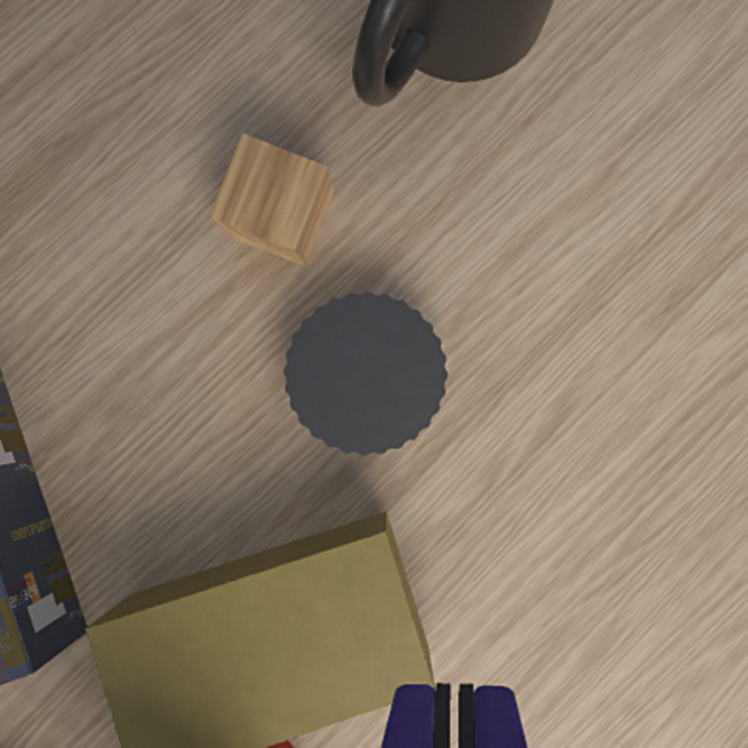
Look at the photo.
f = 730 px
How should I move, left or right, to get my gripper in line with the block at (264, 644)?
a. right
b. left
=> b.
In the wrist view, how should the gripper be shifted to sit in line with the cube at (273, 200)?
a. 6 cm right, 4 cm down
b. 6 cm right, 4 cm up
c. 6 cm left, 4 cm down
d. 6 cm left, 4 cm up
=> d.
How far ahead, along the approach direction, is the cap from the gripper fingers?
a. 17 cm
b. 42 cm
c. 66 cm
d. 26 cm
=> a.
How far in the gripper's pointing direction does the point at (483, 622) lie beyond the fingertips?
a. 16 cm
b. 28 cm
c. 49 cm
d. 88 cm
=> a.
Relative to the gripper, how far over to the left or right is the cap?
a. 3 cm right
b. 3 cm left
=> b.
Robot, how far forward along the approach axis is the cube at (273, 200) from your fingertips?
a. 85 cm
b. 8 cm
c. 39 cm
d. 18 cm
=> d.
